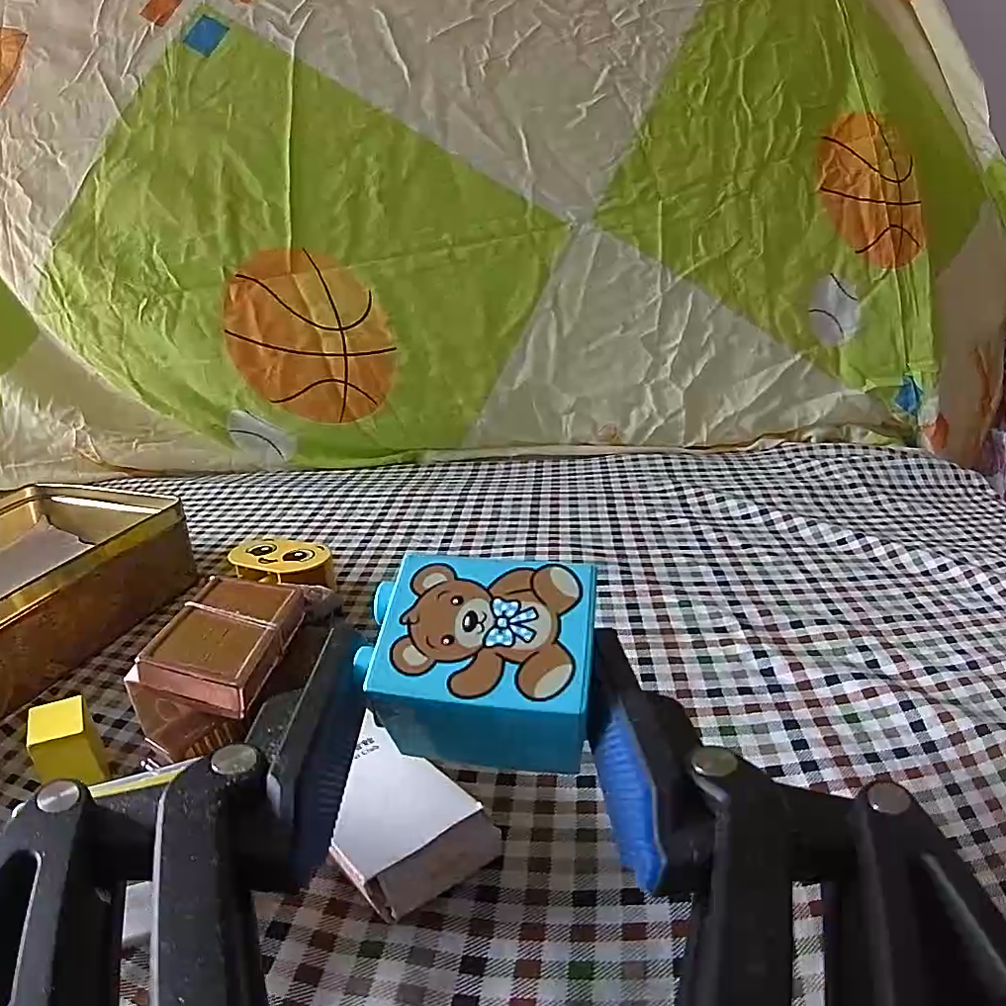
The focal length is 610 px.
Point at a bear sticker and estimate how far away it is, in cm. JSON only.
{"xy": [459, 619], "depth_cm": 10.4}
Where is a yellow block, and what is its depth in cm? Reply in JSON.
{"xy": [63, 740], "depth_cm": 16.5}
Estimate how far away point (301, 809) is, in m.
0.07
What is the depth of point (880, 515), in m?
0.37
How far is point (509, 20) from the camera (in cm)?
41.2
